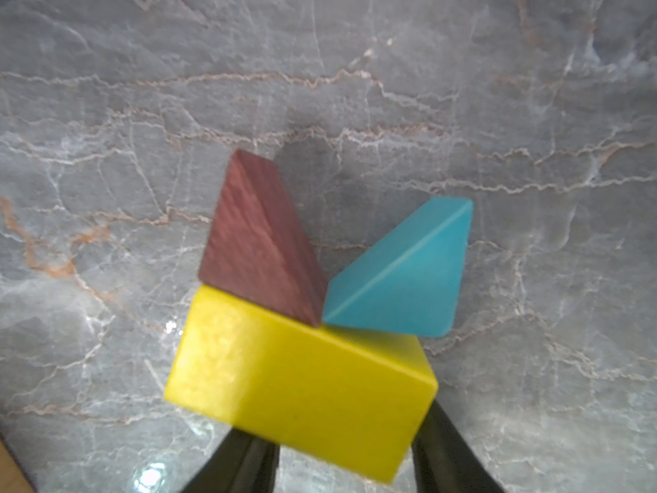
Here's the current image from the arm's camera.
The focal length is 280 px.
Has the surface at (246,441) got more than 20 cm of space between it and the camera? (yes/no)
no
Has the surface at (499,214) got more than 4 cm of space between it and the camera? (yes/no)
yes
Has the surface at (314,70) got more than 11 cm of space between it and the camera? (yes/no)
no
